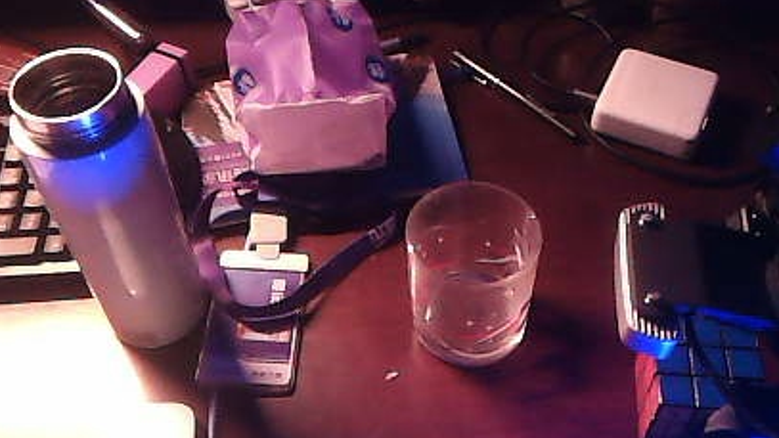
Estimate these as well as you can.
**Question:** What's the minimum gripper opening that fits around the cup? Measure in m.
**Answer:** 0.074

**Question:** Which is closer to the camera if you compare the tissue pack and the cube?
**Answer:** cube

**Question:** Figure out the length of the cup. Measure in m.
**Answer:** 0.117

